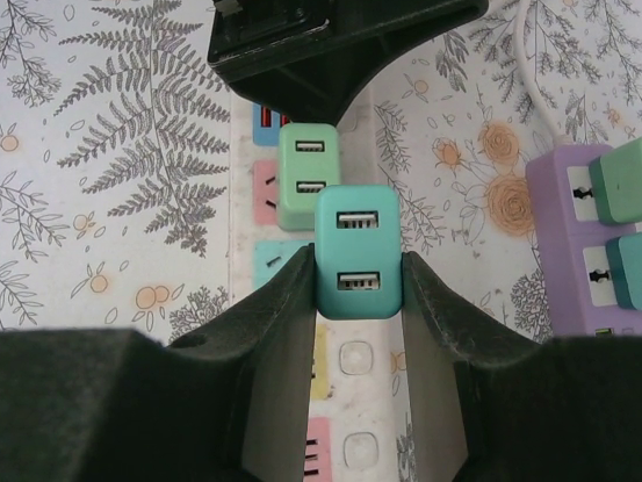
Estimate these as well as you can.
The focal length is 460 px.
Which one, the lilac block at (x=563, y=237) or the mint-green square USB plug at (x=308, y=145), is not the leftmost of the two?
the lilac block

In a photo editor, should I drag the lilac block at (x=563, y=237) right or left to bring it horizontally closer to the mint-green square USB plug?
left

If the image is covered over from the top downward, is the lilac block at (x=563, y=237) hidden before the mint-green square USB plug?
no

